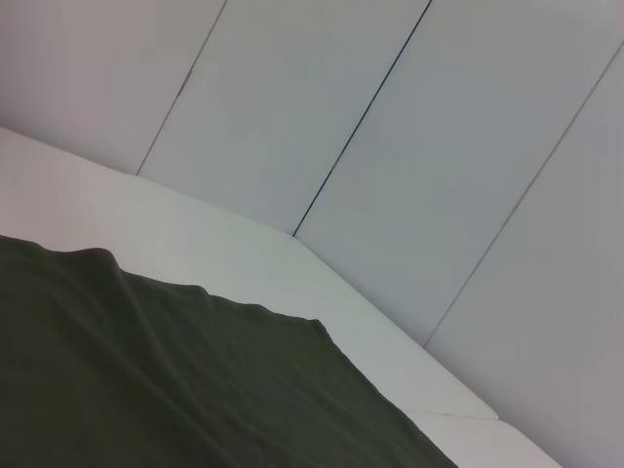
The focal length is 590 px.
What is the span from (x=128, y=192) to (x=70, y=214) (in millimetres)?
214

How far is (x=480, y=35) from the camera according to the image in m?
1.09

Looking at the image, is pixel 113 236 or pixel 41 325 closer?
pixel 41 325

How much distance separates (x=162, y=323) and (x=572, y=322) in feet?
2.09

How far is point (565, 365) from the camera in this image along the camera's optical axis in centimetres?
88.5

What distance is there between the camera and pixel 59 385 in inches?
15.01

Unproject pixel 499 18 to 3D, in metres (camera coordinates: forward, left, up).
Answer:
(1.074, -0.347, 0.395)

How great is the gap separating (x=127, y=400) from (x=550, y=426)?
2.279 ft

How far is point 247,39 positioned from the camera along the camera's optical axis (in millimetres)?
1012

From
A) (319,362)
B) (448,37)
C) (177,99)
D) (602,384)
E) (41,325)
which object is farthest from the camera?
(448,37)

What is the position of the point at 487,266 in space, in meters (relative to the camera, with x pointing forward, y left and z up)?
(1.002, -0.306, -0.047)

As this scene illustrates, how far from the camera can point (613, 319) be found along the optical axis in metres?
0.86

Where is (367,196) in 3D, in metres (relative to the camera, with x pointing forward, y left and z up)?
(1.190, -0.123, 0.085)

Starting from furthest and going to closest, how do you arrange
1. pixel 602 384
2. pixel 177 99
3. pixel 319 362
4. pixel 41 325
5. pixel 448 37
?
pixel 448 37 → pixel 177 99 → pixel 602 384 → pixel 319 362 → pixel 41 325

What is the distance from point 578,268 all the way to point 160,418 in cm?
72.2

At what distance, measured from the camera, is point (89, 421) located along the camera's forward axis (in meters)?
0.36

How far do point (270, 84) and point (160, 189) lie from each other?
0.28 m

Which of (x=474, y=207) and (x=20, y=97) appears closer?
(x=20, y=97)

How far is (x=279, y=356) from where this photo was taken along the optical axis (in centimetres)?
61.6

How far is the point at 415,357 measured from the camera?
3.032 feet

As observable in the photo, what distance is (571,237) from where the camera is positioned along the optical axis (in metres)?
0.93

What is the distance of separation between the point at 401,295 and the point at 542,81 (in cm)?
44.0
